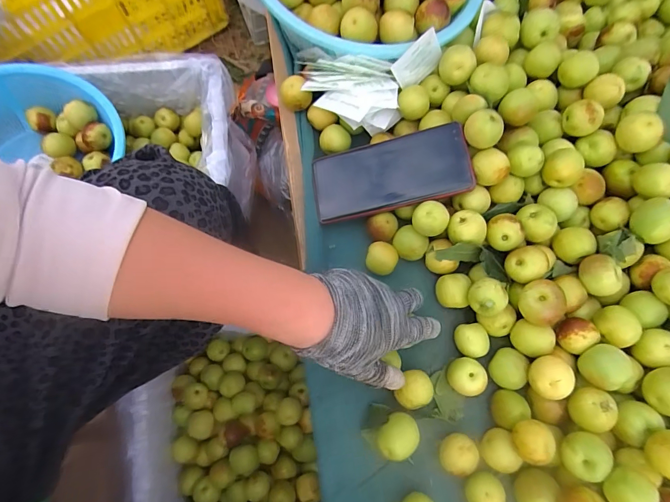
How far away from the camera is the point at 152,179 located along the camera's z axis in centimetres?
32.2

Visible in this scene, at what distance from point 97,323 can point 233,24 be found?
2.820 ft

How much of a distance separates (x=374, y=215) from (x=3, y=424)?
0.385 m

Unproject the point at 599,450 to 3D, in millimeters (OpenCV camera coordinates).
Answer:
(216, 163, 318)

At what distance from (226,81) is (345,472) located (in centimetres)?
59.3

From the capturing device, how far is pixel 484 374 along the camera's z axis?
367 millimetres

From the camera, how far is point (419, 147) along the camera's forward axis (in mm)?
411

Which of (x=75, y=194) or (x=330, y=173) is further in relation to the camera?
(x=330, y=173)

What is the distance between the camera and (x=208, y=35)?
936mm

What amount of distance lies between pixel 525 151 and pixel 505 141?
0.107ft

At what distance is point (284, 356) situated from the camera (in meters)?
0.594

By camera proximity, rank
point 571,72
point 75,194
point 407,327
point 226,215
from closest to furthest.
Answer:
point 75,194 < point 407,327 < point 226,215 < point 571,72

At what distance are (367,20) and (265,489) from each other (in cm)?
57.7

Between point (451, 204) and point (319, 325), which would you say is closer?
point (319, 325)

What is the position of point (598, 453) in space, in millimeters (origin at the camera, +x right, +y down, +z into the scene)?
(215, 165, 318)

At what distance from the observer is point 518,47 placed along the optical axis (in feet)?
1.498

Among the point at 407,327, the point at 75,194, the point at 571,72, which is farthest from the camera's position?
the point at 571,72

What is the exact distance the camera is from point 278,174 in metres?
0.640

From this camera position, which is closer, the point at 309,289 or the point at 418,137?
the point at 309,289

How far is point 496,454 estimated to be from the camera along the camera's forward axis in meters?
0.348

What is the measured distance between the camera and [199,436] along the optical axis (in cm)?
55.1

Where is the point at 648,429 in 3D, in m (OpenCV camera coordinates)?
(0.263, 0.150, 0.327)

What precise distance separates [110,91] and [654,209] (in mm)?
773
